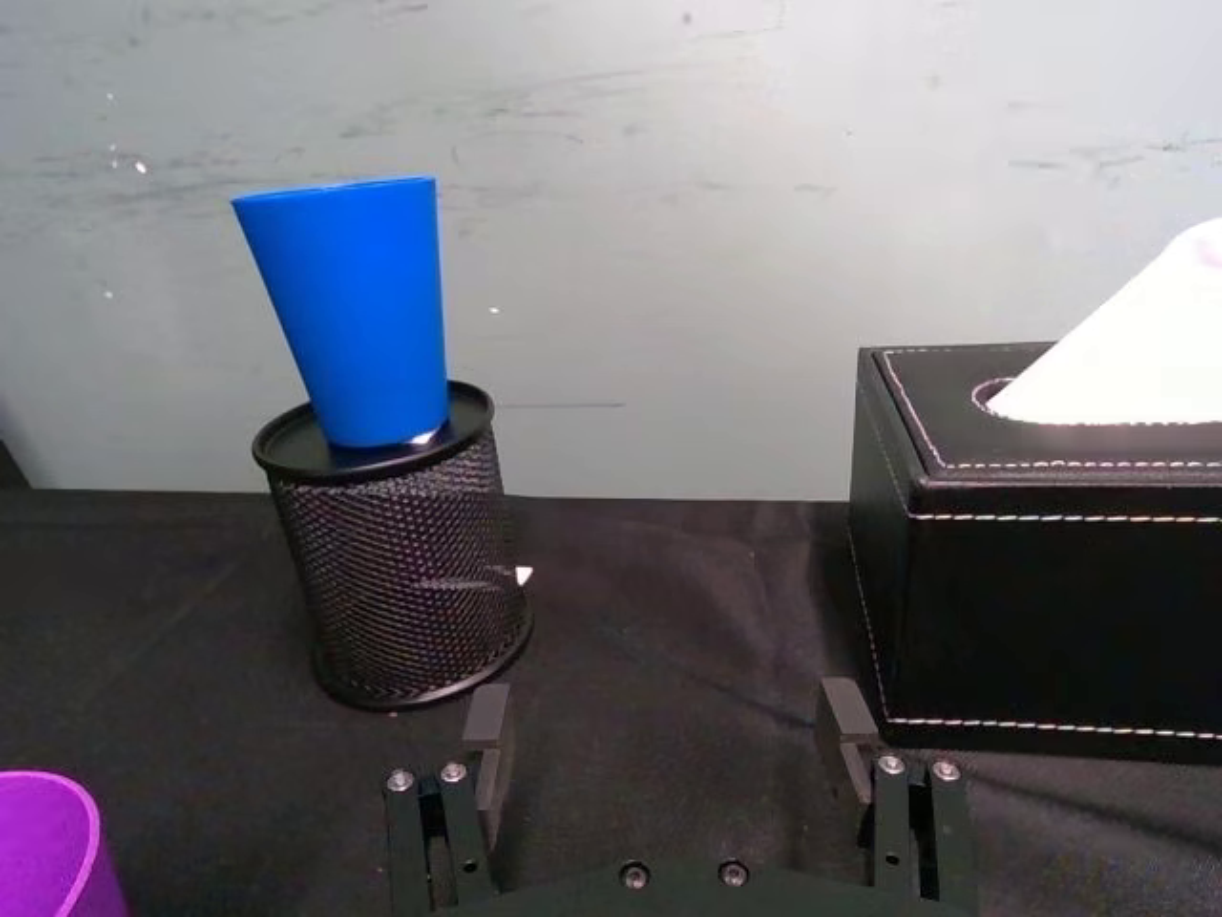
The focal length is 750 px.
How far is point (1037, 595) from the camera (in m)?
0.209
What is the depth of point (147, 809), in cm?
23.8
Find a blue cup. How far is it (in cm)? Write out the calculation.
Location: (350, 314)
Endpoints: (333, 185), (358, 449)
Size in pixels = √((358 − 333)² + (449 − 185)²) = 265 px
Actual size ≈ 8.4 cm
Depth = focal length × actual size ÷ size in pixels = 750 × 8.4 ÷ 265 = 23.8 cm
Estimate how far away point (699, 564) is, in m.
0.341
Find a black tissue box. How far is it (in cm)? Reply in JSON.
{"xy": [1039, 533], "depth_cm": 20.0}
